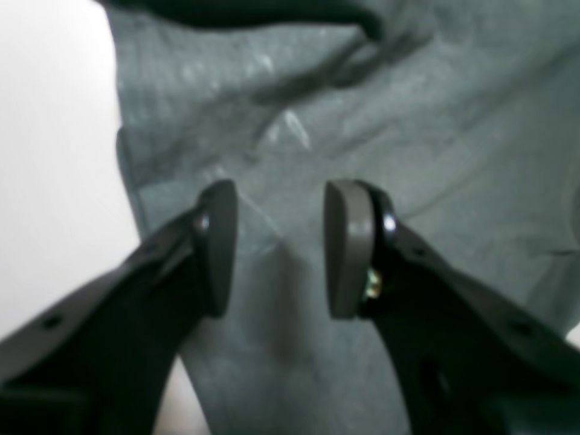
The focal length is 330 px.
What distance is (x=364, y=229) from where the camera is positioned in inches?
3.44

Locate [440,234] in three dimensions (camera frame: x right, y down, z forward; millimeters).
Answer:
(86, 10, 189)

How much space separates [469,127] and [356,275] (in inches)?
6.09

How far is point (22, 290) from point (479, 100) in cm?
25.6

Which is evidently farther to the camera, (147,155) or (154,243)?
(147,155)

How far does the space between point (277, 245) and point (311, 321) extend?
46 mm

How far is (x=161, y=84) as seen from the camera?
0.14 meters

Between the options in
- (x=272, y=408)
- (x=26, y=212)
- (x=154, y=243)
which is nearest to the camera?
(x=154, y=243)

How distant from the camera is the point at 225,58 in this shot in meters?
0.14

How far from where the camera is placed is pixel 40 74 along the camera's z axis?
0.12 meters

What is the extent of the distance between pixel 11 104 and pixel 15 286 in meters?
0.07

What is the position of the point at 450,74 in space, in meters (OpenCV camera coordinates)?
(0.092, -0.082, 0.191)

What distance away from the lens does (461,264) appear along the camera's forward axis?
199mm

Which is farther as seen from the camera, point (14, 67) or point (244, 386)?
point (244, 386)

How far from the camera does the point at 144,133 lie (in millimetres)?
136

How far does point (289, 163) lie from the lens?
0.536ft

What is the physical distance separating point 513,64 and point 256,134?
6.71 inches

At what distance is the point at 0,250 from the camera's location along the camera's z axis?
125mm

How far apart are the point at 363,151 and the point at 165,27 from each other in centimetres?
10.7

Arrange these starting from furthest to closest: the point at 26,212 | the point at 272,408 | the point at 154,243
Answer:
the point at 272,408 → the point at 26,212 → the point at 154,243

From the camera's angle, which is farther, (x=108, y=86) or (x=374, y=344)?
(x=374, y=344)

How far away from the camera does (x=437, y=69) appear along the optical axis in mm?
188

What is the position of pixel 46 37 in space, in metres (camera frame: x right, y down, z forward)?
(-0.091, -0.067, 0.120)
